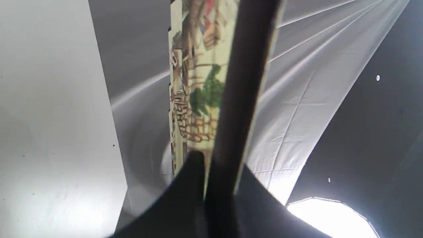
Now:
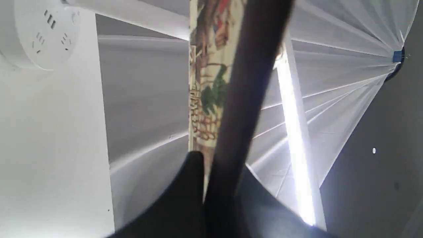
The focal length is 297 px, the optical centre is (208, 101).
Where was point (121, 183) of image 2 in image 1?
[122, 124]
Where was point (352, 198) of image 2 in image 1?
[354, 127]
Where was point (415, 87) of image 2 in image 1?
out of view
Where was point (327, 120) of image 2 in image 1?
[348, 39]
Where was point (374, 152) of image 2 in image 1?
[378, 79]
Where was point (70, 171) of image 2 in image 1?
[52, 89]
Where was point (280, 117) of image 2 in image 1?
[296, 39]
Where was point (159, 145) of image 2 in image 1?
[160, 80]
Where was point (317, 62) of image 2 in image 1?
out of view
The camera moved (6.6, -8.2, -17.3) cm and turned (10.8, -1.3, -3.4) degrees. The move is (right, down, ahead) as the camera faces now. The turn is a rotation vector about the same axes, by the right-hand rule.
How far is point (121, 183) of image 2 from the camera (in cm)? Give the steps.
In image 1: (122, 124)
Lens distortion: small
Without the rotation = (122, 124) rotated by (-10.8, 1.3, 3.4) degrees = (124, 176)
Shift in y = 176 - 183 = -7 px, too small to triangulate
Depth: about 171.8 cm
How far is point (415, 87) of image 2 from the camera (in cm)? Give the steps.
In image 1: out of view, so can't triangulate
Depth: about 275.5 cm
